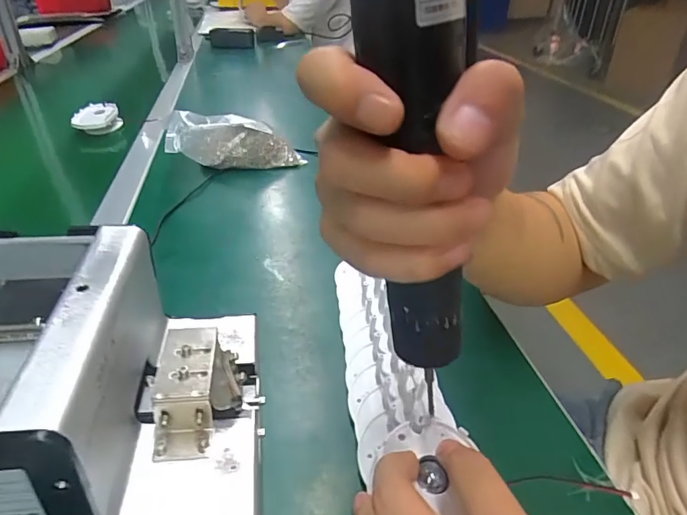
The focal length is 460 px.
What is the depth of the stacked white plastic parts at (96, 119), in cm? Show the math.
Edge pixels: (70, 122), (123, 119)
Real size ≈ 8.7 cm
Apparent size = √((123 − 70)² + (122 − 119)²) = 53 px
Depth = focal length × real size / apparent size = 460 × 8.7 / 53 = 75.5 cm
